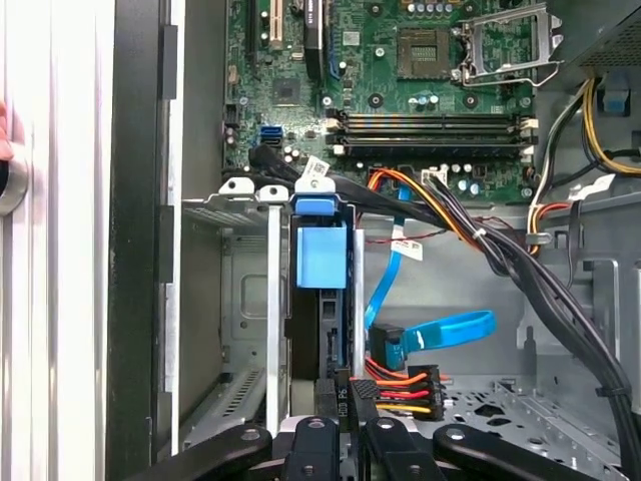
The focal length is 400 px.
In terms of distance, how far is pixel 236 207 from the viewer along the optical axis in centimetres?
20.5

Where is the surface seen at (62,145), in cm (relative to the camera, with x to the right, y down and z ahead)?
(-22.1, -8.6, 34.0)

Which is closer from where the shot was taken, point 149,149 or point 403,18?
point 149,149

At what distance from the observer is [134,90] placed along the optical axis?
158 mm

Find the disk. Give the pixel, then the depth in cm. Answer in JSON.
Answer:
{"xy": [321, 263], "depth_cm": 17.1}

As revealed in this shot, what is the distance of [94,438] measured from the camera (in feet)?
1.09

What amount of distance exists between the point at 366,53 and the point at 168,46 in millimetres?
196

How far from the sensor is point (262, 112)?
316 mm

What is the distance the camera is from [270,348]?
0.17m

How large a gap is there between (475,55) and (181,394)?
1.033 feet

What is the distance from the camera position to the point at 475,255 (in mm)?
328

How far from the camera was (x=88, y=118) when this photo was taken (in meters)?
0.34

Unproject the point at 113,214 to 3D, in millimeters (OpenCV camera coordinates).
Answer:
(-81, -12, 157)

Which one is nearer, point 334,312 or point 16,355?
point 334,312

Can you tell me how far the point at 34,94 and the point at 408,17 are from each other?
324mm

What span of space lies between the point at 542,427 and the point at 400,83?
260mm

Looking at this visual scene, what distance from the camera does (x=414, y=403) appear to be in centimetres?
17.3

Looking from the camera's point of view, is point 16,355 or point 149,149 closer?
point 149,149
